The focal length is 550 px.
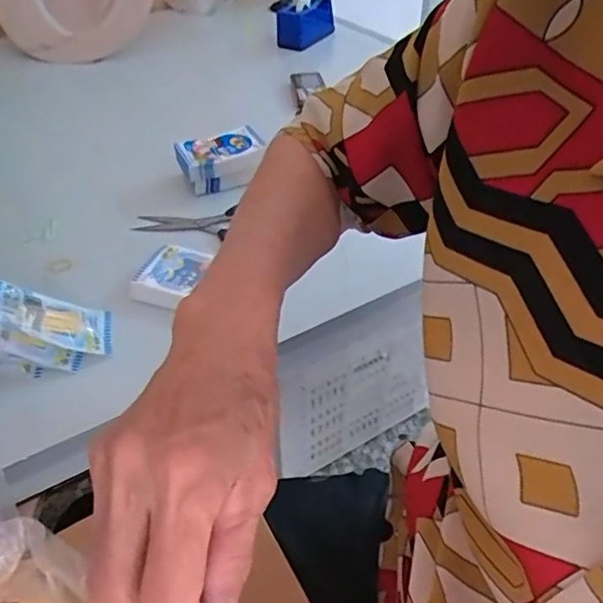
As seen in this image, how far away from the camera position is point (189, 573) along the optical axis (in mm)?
177

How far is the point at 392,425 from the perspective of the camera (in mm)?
1246

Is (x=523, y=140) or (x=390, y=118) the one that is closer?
(x=523, y=140)

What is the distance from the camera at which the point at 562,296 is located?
8.39 inches

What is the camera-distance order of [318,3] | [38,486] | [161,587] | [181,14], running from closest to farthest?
1. [161,587]
2. [38,486]
3. [318,3]
4. [181,14]

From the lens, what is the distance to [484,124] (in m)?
0.231

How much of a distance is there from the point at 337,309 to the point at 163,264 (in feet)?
0.622

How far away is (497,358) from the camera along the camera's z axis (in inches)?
9.42

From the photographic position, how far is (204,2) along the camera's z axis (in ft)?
5.296

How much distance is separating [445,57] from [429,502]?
0.849 feet

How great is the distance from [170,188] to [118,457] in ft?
1.929

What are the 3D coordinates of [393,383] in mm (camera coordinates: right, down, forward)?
(199, 177, 1181)

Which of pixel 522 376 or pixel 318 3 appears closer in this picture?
pixel 522 376

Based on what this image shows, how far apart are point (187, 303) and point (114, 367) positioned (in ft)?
1.096

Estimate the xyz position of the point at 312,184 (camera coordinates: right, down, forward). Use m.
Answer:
(0.007, -0.074, 0.344)

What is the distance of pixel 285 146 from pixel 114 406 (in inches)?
13.69

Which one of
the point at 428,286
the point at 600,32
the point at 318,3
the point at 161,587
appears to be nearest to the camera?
the point at 161,587

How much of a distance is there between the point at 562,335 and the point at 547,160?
0.227 feet

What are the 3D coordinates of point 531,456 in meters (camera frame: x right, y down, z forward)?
(0.093, 0.062, 0.221)

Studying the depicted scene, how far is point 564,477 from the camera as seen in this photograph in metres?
0.211

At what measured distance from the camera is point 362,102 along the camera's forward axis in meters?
0.335

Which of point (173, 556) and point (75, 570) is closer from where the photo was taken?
point (173, 556)

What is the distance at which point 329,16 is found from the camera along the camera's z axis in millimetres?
1306
